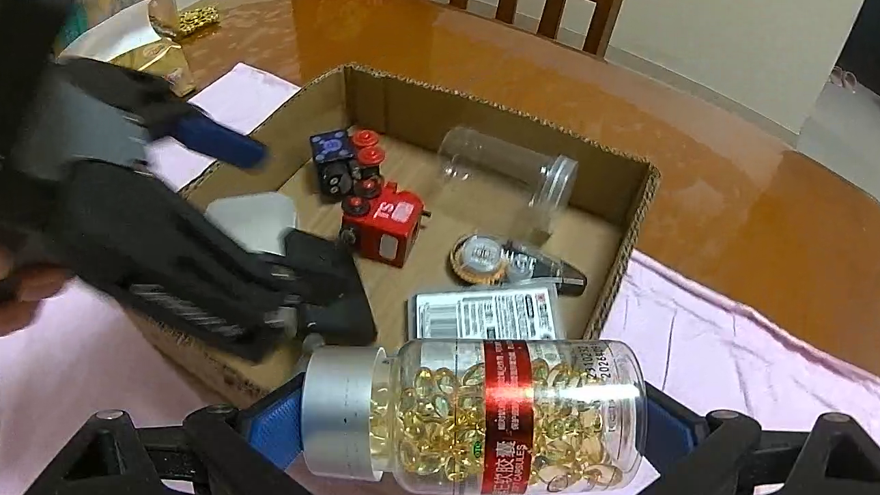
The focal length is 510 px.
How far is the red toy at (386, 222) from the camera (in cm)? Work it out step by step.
Real span ≈ 5.2 cm
Opposite edges: (342, 201), (415, 237)
Apparent span = √((415 - 342)² + (237 - 201)²) = 81 px
Distance = focal length · real span / apparent span = 510 · 5.2 / 81 = 32.7 cm
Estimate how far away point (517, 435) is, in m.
0.11
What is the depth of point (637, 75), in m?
0.53
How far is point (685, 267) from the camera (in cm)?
36.2
